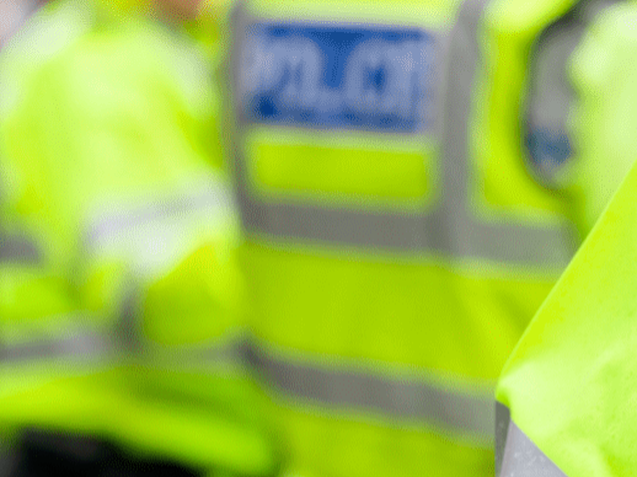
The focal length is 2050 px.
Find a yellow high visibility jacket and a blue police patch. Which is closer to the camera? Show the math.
Yellow high visibility jacket: pixel (114, 241), depth ≈ 261.6 cm
Blue police patch: pixel (338, 76), depth ≈ 223.0 cm
Comparison: 223.0 < 261.6
Closer: blue police patch
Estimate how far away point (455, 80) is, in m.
2.16
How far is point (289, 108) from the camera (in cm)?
226.0
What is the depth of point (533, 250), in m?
2.15
